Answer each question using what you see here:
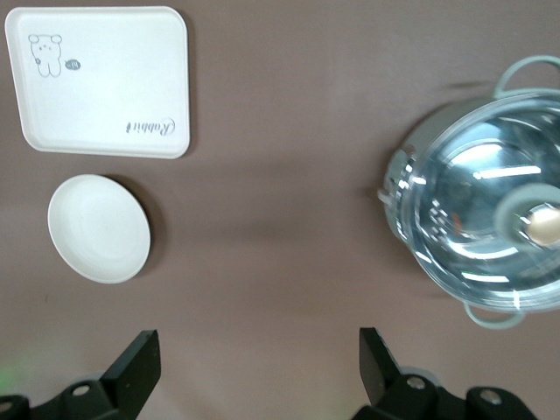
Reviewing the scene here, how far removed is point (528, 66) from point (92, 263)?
2.490 ft

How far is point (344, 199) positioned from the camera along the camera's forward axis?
0.520m

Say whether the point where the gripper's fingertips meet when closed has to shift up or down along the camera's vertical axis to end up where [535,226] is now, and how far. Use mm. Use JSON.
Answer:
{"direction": "up", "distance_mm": 46}

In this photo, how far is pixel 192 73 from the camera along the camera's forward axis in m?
0.512

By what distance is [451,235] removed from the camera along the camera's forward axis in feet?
1.459

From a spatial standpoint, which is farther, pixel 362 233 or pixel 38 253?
pixel 38 253

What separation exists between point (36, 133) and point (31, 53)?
5.04 inches

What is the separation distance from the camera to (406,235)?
15.96 inches

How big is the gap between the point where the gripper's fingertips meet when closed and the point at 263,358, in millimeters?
507

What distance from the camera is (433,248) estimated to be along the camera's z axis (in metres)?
0.415

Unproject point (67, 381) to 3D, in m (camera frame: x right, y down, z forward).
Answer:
(-0.469, 0.373, 0.733)

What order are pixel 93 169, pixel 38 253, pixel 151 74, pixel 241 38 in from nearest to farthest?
pixel 241 38 → pixel 151 74 → pixel 93 169 → pixel 38 253

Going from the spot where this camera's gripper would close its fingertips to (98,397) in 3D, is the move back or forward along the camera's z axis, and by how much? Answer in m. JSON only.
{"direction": "back", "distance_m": 0.064}

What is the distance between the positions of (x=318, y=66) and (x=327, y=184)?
0.169 meters

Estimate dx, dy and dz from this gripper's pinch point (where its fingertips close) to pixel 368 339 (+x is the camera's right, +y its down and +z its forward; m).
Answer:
(0.045, -0.009, -0.030)

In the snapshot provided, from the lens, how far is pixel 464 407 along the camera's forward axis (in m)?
0.098

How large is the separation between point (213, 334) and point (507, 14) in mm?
664

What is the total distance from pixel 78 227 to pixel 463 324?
0.688m

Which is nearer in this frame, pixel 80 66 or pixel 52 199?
pixel 80 66

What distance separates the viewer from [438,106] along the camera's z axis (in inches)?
18.27

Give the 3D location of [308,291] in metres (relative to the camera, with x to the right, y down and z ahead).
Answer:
(0.044, 0.136, 0.572)

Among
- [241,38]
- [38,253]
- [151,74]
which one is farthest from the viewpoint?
[38,253]

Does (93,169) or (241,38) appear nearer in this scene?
(241,38)

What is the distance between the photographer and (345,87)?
0.479 m

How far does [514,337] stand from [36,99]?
87.6cm

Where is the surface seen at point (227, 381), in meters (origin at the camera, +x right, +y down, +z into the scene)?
(-0.105, 0.331, 0.653)

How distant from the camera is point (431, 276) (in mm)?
394
